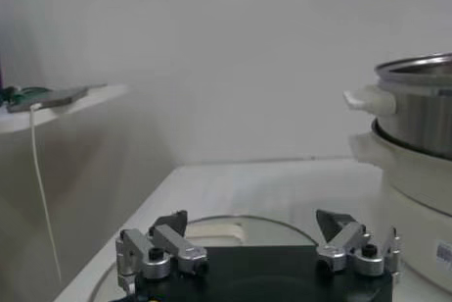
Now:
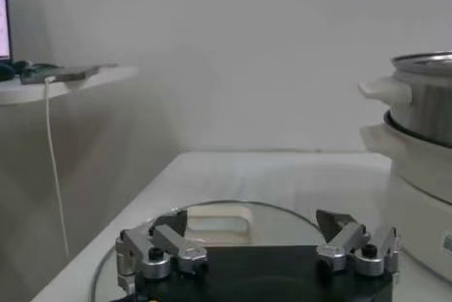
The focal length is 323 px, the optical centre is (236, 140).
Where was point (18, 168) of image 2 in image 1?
[13, 191]
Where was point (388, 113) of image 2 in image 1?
[376, 121]
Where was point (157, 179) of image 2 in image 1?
[151, 197]
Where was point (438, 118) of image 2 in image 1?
[423, 126]
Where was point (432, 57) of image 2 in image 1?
[416, 62]
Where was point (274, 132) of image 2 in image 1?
[267, 142]
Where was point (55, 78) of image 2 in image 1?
[41, 105]
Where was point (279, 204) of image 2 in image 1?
[274, 216]
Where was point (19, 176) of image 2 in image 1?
[15, 199]
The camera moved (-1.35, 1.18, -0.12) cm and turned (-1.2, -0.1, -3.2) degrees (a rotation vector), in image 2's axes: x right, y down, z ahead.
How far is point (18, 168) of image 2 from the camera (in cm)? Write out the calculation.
Same point in image 1: (13, 191)
Lens distortion: small
Corrected for the turn = (13, 191) rotated by (1.2, 0.1, 3.2) degrees = (12, 172)
Disparity in x = 12 − 18 = -6 px, too small to triangulate
Depth ≈ 89.5 cm
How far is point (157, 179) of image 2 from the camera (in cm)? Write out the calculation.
Same point in image 1: (151, 197)
Lens distortion: small
Corrected for the turn = (151, 197) rotated by (1.2, 0.1, 3.2) degrees = (149, 185)
Disparity in x = 149 − 157 = -8 px, too small to triangulate
Depth ≈ 62.8 cm
